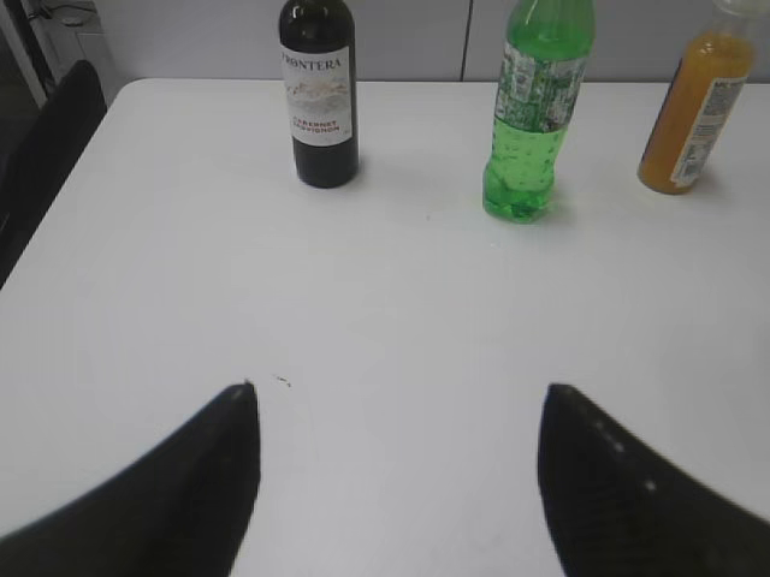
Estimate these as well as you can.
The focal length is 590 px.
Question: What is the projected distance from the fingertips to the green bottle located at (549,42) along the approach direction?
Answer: roughly 330 mm

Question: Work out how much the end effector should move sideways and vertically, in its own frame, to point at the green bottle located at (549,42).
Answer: right: 105 mm, up: 77 mm

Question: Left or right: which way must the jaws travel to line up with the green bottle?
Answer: right

